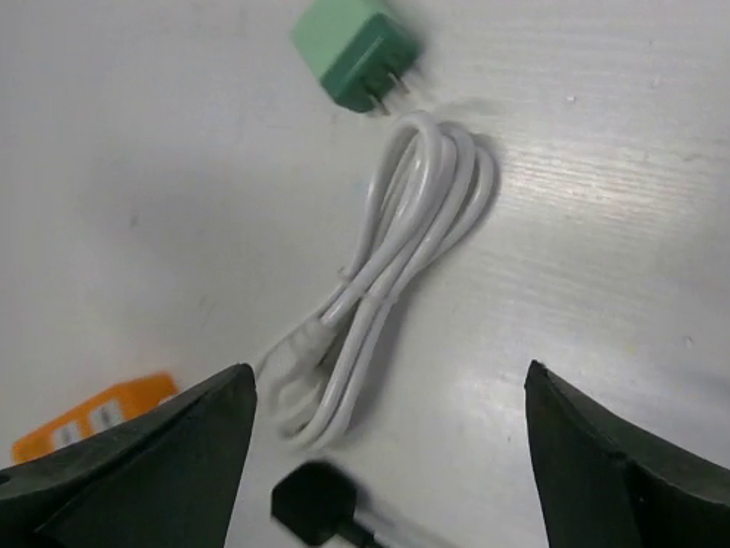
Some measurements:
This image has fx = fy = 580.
**Question:** What should the robot do to move the green plug adapter @ (x=355, y=46) to where the orange power strip @ (x=128, y=399) is? Give the distances along the camera's left/right, up/down and forward/back. A rough figure will do.
**Answer:** left: 142 mm / down: 164 mm / forward: 97 mm

**Question:** Do you think the green plug adapter @ (x=355, y=46) is narrow enough for the gripper fingers if they open to 23 mm? Yes or no?
**Answer:** no

